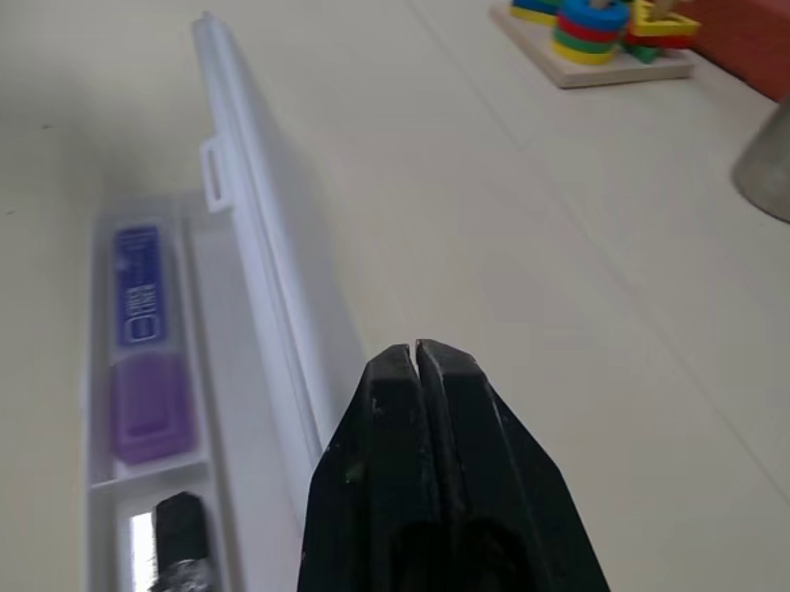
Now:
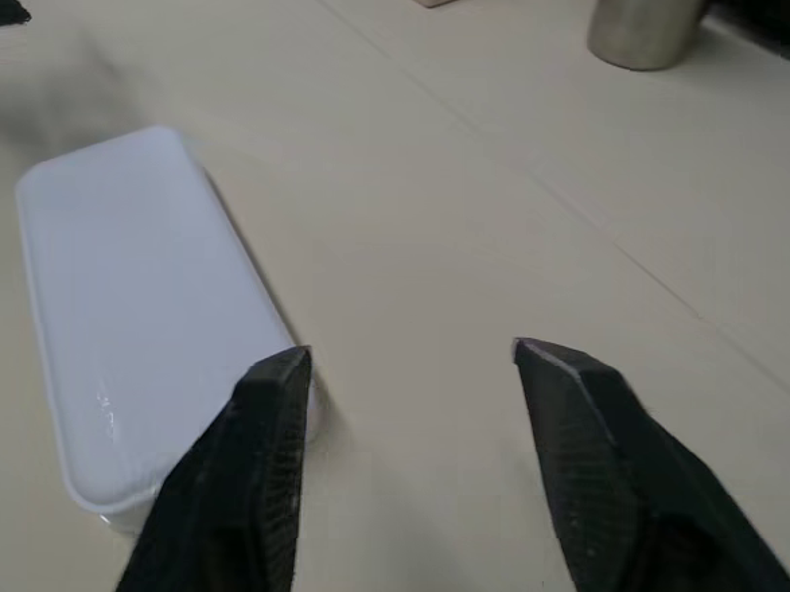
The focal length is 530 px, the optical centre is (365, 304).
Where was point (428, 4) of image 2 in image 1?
[562, 85]
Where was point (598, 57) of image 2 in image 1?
[741, 194]
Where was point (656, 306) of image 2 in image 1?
[777, 540]
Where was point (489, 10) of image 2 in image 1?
[627, 106]
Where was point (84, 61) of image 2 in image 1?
[186, 52]
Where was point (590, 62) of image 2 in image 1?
[730, 197]
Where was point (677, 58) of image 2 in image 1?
out of view
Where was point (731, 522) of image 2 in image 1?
on the gripper
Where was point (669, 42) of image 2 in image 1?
out of view
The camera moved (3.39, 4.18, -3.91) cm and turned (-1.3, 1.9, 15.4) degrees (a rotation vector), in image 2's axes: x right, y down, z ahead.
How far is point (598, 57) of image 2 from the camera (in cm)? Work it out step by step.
In image 1: (741, 194)
Lens distortion: small
Corrected for the turn = (741, 194) rotated by (1.3, -1.9, -15.4) degrees = (675, 92)
Shift in x = 675 − 598 = 77 px
Pixels from centre = 675 − 365 = 310 px
Depth = (focal length × move right − pixels from centre × move ahead) / shift = (530 × 3.39 − 310 × (-3.91)) / 77 = (1796.7 − (-1212.1)) / 77 = 3008.8 / 77 = 39.1 cm
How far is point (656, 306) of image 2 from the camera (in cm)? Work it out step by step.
In image 1: (777, 540)
Lens distortion: small
Corrected for the turn = (777, 540) rotated by (1.3, -1.9, -15.4) degrees = (791, 409)
Shift in x = 791 − 656 = 135 px
Pixels from centre = 791 − 365 = 426 px
Depth = (focal length × move right − pixels from centre × move ahead) / shift = (530 × 3.39 − 426 × (-3.91)) / 135 = (1796.7 − (-1665.66)) / 135 = 3462.36 / 135 = 25.6 cm
